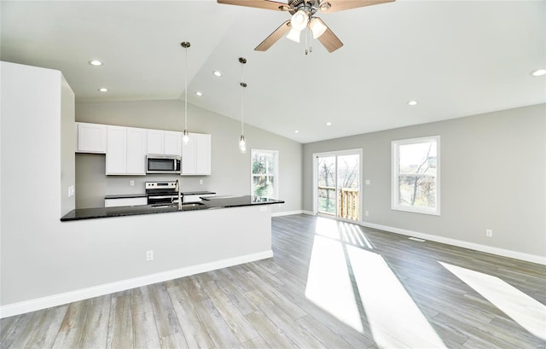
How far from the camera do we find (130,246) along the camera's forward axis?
2.81m

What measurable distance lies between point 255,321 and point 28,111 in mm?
2948

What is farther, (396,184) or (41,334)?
(396,184)

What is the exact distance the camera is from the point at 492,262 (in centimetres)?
362

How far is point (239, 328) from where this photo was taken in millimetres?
2082

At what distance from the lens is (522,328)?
6.86 ft

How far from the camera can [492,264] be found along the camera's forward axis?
3.52 m

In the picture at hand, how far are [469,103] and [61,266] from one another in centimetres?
593

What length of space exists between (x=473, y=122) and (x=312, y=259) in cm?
377

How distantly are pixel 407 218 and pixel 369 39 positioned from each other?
3927 millimetres

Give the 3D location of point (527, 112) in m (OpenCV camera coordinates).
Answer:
(3.96, -0.97, 3.73)

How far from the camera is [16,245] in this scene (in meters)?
2.30

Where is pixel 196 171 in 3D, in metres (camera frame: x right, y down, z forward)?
(-1.79, -0.06, 5.63)

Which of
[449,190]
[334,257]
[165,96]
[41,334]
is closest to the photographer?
[41,334]

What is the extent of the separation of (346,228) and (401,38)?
164 inches

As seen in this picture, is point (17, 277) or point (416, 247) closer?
point (17, 277)

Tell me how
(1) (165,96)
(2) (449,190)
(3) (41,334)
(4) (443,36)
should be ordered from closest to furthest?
(3) (41,334)
(4) (443,36)
(2) (449,190)
(1) (165,96)

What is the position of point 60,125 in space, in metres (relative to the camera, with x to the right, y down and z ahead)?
(-2.18, -0.50, 2.47)

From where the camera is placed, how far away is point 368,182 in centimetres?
603

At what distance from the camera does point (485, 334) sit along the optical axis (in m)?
2.01

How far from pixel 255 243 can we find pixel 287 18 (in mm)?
3064

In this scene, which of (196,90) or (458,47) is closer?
(458,47)

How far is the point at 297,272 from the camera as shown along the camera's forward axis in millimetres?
3227
